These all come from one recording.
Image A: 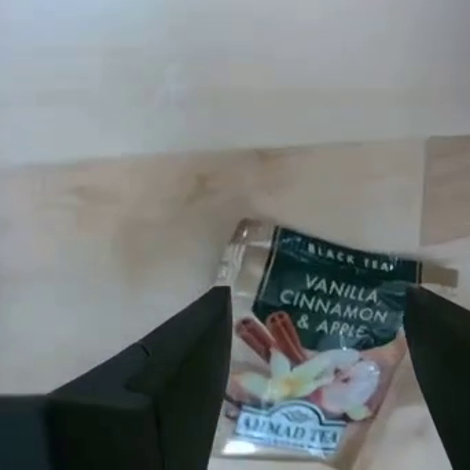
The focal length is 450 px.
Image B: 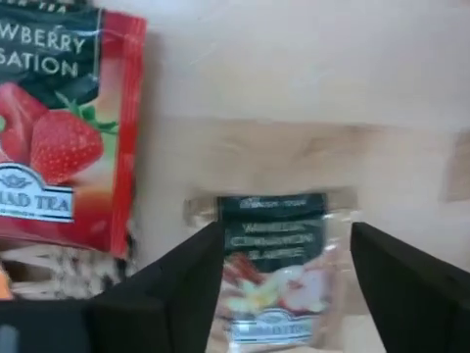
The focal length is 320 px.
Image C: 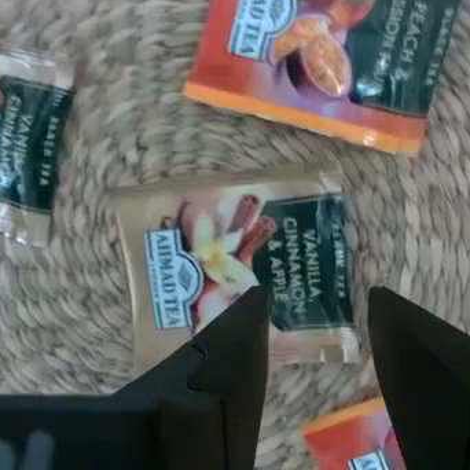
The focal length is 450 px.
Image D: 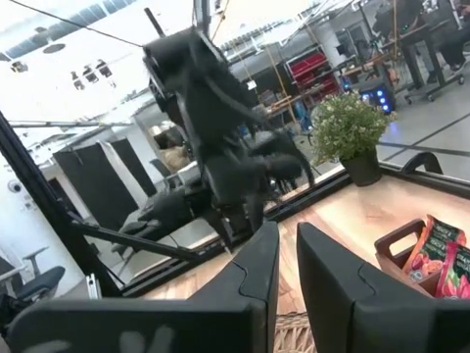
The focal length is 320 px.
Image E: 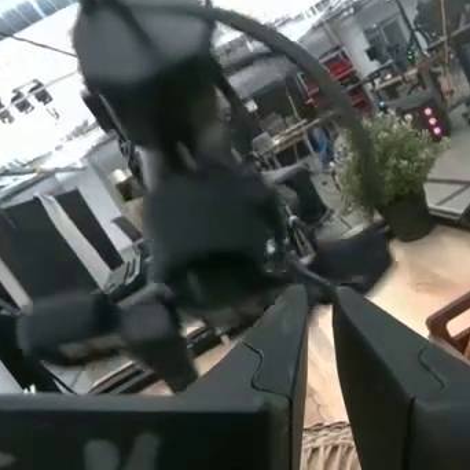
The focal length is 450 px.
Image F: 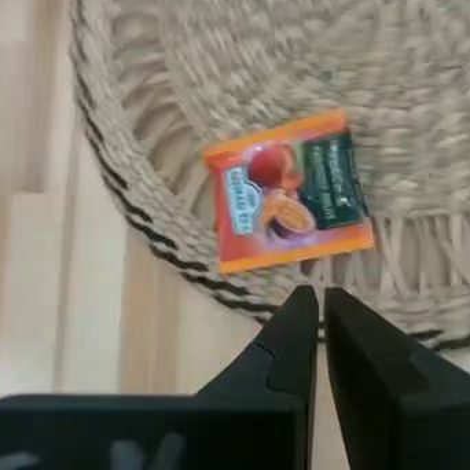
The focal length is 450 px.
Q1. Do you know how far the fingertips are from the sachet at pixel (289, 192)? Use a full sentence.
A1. The sachet at pixel (289, 192) sits 11.0 cm from the gripper's fingertips.

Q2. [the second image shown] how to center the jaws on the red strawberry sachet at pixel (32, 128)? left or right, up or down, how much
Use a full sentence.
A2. To face the red strawberry sachet at pixel (32, 128) head-on, the hand should translate 7.9 cm left and 3.6 cm up.

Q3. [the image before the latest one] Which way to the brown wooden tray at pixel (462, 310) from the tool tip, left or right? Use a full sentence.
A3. Horizontally, the brown wooden tray at pixel (462, 310) is offset from the gripper to the right.

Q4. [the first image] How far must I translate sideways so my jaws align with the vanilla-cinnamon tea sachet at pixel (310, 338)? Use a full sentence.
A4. To line the gripper up with the vanilla-cinnamon tea sachet at pixel (310, 338), it needs to move 0.2 cm left.

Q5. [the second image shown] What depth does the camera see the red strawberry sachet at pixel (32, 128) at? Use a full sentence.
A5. The depth of the red strawberry sachet at pixel (32, 128) is 9.5 cm.

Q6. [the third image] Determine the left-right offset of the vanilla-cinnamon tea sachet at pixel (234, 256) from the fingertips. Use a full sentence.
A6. In the left-right direction, the vanilla-cinnamon tea sachet at pixel (234, 256) is displaced from the claw by 2.5 cm left.

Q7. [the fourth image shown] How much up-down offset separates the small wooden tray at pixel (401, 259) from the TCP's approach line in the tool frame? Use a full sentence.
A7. Seen from the wrist camera, the small wooden tray at pixel (401, 259) sits off the gripper axis vertically, at 18.4 cm down.

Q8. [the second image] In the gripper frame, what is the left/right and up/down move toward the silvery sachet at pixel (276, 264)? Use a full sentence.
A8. Centering the claw on the silvery sachet at pixel (276, 264) means moving it 0.4 cm left and 1.8 cm down.

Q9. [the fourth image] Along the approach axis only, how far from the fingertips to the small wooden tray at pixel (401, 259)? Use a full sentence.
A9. The remaining forward travel before the fingers are even with the small wooden tray at pixel (401, 259) is 25.1 cm.

